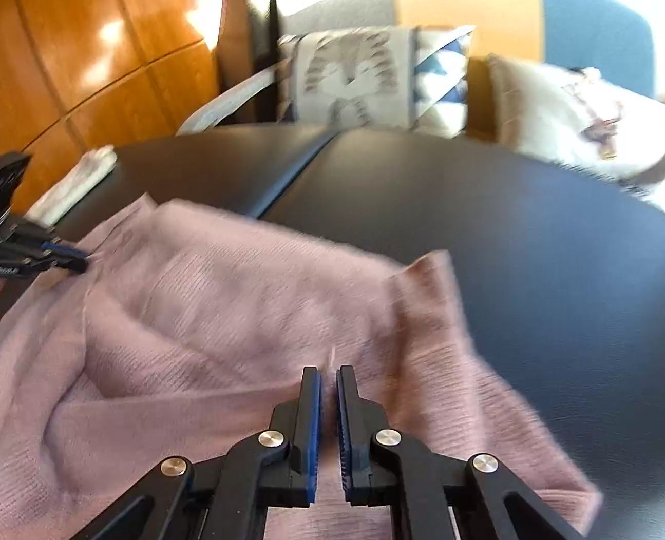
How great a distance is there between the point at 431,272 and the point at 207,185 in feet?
0.954

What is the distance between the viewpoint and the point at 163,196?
0.362 metres

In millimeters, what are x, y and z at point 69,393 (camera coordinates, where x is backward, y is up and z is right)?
(-144, -78, -177)

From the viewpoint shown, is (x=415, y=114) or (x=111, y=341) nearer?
(x=111, y=341)

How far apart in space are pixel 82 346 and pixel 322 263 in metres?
0.177

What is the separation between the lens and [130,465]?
0.120 m

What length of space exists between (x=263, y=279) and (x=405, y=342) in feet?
0.296

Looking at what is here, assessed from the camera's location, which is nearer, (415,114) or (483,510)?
(483,510)

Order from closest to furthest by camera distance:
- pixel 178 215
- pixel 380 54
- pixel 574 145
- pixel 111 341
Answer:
pixel 111 341
pixel 178 215
pixel 574 145
pixel 380 54

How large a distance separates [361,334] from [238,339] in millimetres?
66

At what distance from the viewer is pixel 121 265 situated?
228 mm

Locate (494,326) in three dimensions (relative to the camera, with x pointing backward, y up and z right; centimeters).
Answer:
(-17.7, -3.4, 10.2)

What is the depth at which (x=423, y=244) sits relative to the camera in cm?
23.2

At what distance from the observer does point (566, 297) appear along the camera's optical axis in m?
0.180

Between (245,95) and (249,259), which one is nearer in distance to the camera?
(249,259)

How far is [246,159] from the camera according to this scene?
37.6 cm

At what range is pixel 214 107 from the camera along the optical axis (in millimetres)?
667

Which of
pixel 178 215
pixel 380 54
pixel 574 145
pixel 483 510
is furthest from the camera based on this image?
pixel 380 54

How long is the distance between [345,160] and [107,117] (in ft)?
3.474

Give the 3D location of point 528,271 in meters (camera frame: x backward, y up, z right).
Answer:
(-0.200, 0.002, 0.144)

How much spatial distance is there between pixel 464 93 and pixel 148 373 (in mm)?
809

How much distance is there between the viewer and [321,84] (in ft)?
2.371

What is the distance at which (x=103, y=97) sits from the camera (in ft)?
2.568
